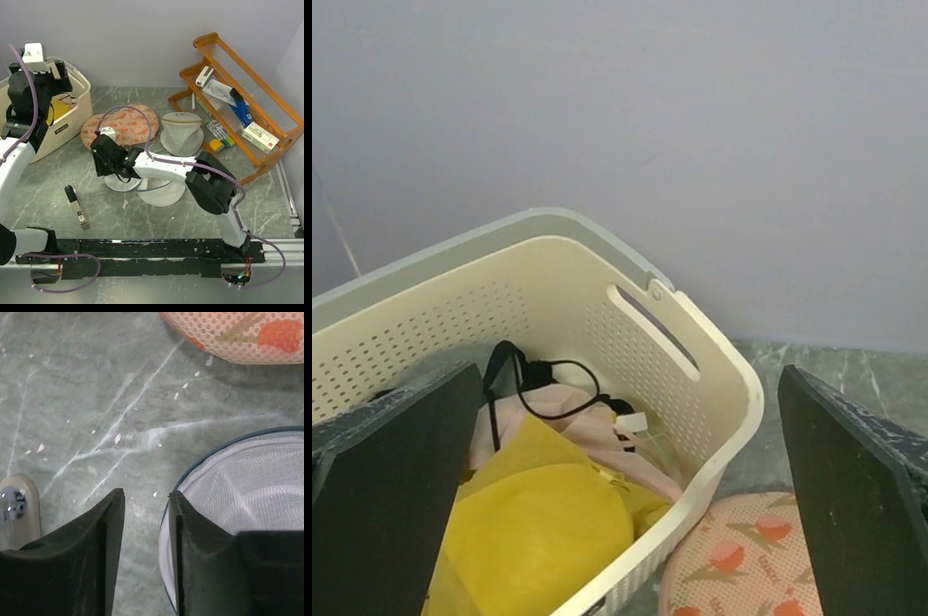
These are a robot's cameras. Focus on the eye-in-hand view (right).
the cream basket at pixel (533, 295) rearward offset from the point at (896, 116) (cm): 9.7
the point at (565, 535) camera depth (cm): 37.5
the point at (595, 171) distance to camera (cm): 49.1
the point at (546, 231) z distance from camera (cm): 47.1
the point at (704, 540) depth value (cm): 42.7
